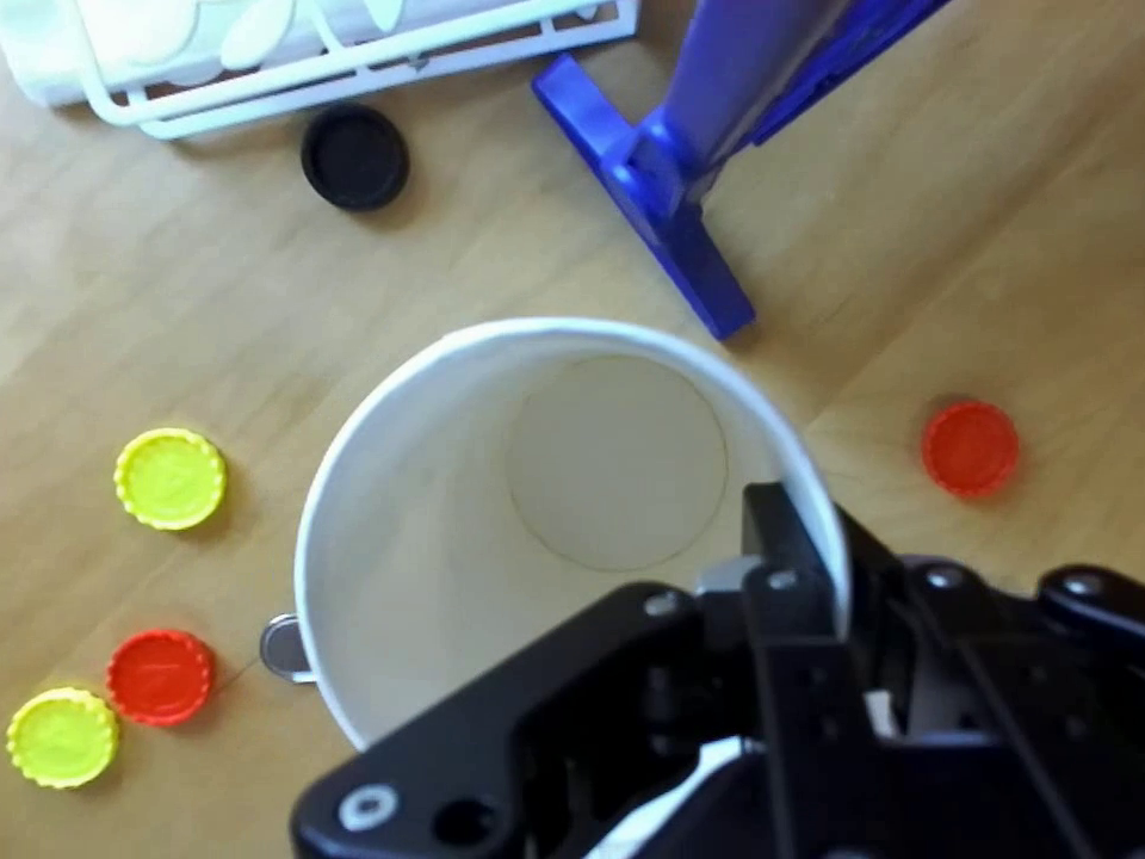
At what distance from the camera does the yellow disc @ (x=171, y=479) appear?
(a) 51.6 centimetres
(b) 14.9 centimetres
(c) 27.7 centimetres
c
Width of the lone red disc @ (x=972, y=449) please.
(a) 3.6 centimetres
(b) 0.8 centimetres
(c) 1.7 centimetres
a
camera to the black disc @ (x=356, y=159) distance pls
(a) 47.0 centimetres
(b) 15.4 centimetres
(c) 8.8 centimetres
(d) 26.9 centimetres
d
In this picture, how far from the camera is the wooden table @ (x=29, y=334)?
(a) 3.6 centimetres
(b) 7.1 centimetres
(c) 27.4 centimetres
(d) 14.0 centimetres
c
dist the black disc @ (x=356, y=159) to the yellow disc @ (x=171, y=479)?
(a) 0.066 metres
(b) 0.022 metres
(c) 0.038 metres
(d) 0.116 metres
d
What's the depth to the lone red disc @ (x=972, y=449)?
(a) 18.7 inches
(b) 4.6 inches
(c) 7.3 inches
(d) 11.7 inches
d
